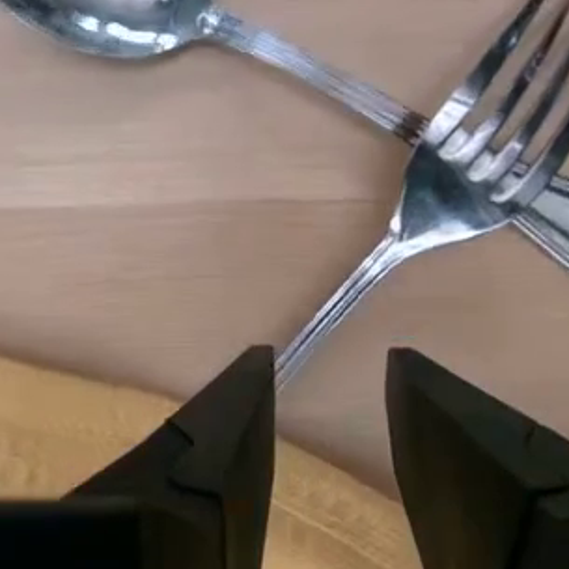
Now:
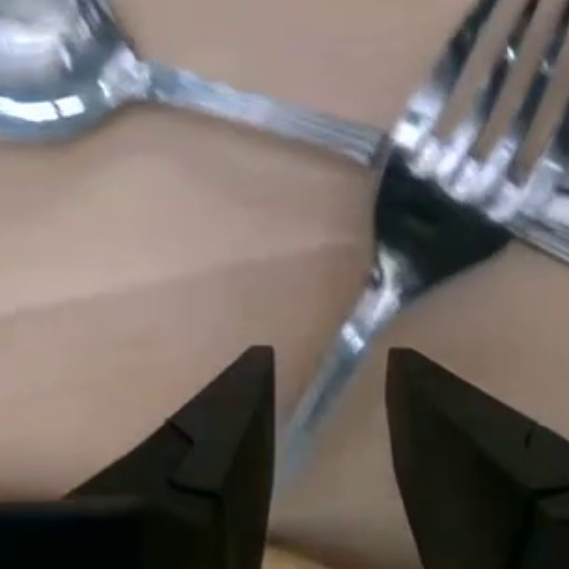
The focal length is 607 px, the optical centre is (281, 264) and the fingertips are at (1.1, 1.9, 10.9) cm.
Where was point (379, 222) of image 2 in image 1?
[404, 189]
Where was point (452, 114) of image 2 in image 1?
[479, 112]
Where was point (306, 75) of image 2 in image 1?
[357, 47]
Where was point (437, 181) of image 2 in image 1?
[457, 165]
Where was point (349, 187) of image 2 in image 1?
[375, 149]
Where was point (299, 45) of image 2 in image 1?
[356, 19]
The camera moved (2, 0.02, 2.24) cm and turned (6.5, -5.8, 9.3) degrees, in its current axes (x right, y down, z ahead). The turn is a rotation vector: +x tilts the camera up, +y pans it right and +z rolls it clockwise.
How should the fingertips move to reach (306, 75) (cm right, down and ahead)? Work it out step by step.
Match in image 1: (357, 47)
Lens distortion: small
Without the rotation = (357, 47) rotated by (-6.5, 5.8, -9.3) degrees = (386, 105)
Parallax in x = 386 - 306 = 80 px
Pixels from centre = 386 - 281 = 105 px
Depth = (focal length · move right - pixels from centre · move ahead) / parallax = (607 · 2 - 105 · 2.24) / 80 = (1214 - 235.2) / 80 = 978.8 / 80 = 12.2 cm
Right of the camera = (x - centre x) · depth / focal length = (306 - 281) · 12.2 / 607 = 0.5 cm
Down from the camera = (y - centre y) · depth / focal length = (75 - 264) · 12.2 / 607 = -3.8 cm
Offset = (right, down, depth) - fingertips = (0.5, -3.8, 12.2) - (1.1, 1.9, 10.9) = (-0.6, -5.7, 1.3) cm
Between the fingers? no
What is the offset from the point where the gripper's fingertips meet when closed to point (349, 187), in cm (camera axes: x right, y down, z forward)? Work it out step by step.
Match in image 1: (375, 149)
Lens distortion: small
Without the rotation = (375, 149) rotated by (-6.5, 5.8, -9.3) degrees = (422, 199)
Parallax in x = 422 - 349 = 73 px
Pixels from centre = 422 - 281 = 141 px
Depth = (focal length · move right - pixels from centre · move ahead) / parallax = (607 · 2 - 141 · 2.24) / 73 = (1214 - 315.84) / 73 = 898.16 / 73 = 12.3 cm
Right of the camera = (x - centre x) · depth / focal length = (349 - 281) · 12.3 / 607 = 1.4 cm
Down from the camera = (y - centre y) · depth / focal length = (187 - 264) · 12.3 / 607 = -1.6 cm
Offset = (right, down, depth) - fingertips = (1.4, -1.6, 12.3) - (1.1, 1.9, 10.9) = (0.3, -3.5, 1.4) cm
Between the fingers? no
